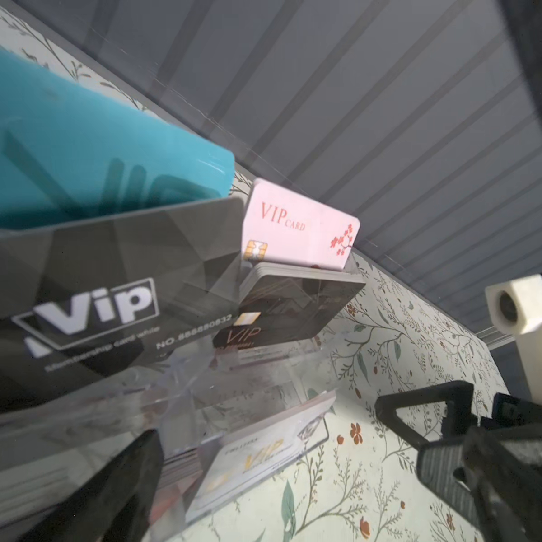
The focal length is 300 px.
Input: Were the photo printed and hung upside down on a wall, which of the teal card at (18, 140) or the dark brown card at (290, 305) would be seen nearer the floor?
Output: The teal card.
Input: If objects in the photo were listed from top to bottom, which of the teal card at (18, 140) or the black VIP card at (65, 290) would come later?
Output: The black VIP card.
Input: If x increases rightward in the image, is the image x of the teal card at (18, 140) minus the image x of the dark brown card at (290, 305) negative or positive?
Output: Negative.
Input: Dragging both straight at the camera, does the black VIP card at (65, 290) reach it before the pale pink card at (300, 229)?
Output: Yes.
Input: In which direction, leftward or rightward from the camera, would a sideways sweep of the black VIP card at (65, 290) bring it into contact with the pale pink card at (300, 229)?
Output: Rightward.
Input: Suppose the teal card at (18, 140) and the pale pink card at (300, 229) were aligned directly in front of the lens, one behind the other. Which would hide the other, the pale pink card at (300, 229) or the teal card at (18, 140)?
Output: The teal card.
